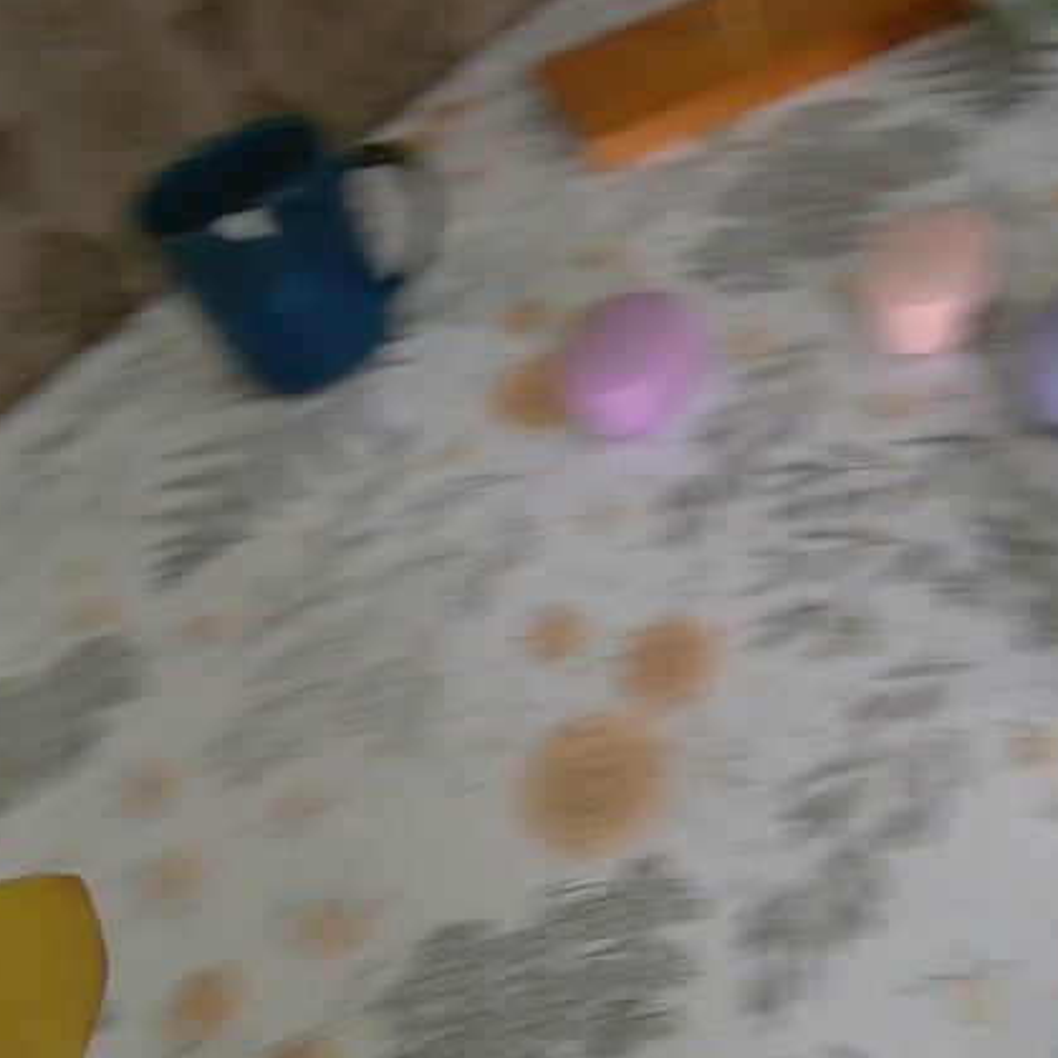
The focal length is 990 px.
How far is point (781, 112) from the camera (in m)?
0.475
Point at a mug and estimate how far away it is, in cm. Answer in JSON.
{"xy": [291, 279], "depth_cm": 38.5}
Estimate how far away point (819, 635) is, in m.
0.275
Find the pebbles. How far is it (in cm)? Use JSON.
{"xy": [635, 364], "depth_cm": 33.7}
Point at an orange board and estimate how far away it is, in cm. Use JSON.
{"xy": [753, 36], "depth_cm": 50.0}
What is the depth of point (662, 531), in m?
0.318
